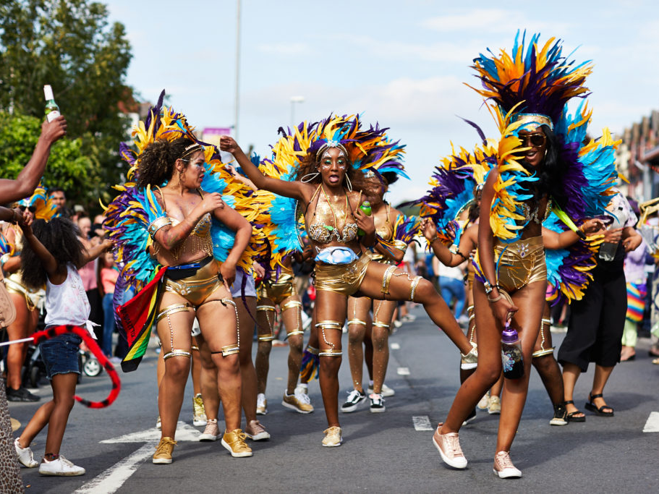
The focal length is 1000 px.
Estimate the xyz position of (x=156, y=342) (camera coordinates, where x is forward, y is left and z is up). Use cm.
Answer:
(1642, 284, -157)

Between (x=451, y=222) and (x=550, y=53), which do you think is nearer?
(x=550, y=53)

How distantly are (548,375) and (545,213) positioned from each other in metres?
1.89

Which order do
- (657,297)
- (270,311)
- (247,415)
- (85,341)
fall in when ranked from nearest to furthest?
(85,341) → (247,415) → (270,311) → (657,297)

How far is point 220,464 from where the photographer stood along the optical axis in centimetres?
630

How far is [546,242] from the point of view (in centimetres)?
706

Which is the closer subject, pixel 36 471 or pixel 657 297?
pixel 36 471

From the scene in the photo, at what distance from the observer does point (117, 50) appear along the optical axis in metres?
37.4

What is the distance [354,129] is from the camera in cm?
746

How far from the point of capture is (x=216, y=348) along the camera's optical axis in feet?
21.4

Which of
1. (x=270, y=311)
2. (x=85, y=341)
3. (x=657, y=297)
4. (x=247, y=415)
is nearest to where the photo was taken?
(x=85, y=341)

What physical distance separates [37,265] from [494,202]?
3076 mm

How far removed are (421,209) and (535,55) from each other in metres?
2.53

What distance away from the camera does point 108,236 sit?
7235 millimetres

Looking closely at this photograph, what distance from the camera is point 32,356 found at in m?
10.6

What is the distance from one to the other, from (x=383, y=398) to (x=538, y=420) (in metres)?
1.83

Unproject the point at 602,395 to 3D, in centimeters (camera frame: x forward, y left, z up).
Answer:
(832, -228, -124)

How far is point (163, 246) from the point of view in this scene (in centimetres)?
642

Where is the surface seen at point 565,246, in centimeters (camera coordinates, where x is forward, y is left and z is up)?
(696, -165, 1)

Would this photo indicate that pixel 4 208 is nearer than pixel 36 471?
Yes

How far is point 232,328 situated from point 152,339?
10.9 meters

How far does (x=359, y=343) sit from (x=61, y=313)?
10.2ft

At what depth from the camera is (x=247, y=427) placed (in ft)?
23.8
